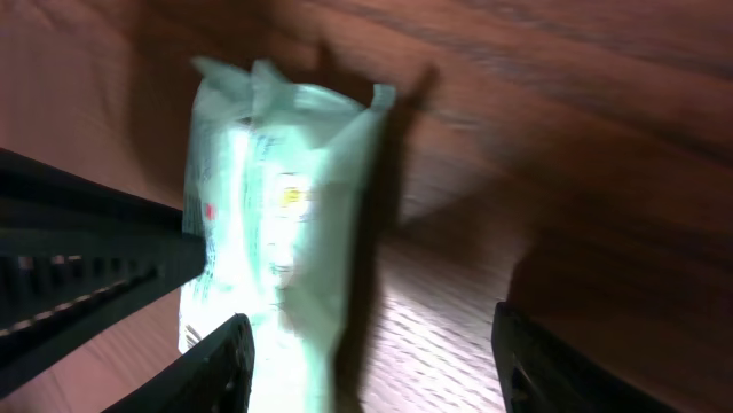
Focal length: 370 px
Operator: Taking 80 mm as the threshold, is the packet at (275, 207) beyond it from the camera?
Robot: yes
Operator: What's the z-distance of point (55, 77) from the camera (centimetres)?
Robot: Roughly 22.2 cm.
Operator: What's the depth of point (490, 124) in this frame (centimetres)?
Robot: Roughly 9.9 cm from the viewpoint.
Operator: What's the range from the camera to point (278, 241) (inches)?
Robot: I'd say 4.2 in.
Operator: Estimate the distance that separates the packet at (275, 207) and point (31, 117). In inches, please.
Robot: About 9.7 in.
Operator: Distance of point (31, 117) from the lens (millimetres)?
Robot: Depth: 244 mm.
